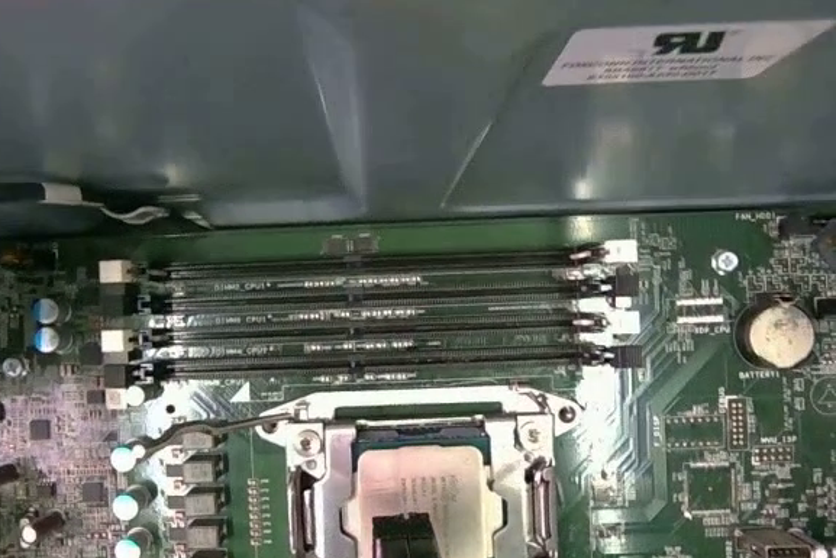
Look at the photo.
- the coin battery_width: 0.023 m
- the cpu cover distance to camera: 0.177 m
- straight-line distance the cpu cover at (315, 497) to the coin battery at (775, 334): 0.151 m
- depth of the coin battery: 0.175 m
